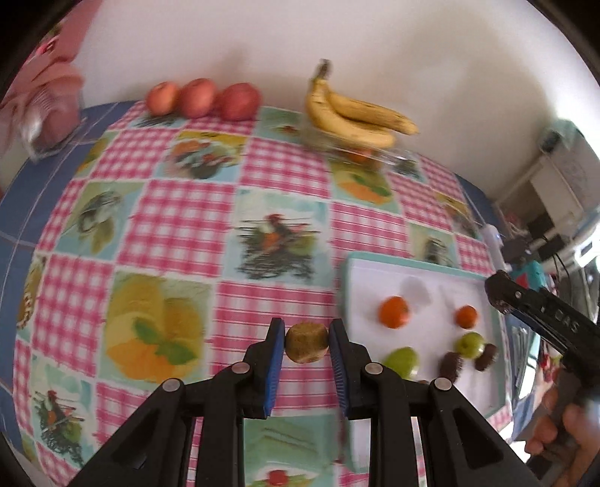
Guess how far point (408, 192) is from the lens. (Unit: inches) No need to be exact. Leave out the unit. 14
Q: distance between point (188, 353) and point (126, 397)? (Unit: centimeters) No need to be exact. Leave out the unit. 8
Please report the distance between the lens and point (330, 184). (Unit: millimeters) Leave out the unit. 310
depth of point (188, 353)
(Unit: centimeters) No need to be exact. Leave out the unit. 18
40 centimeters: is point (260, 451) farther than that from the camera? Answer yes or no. no
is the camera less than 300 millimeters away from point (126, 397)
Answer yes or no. yes
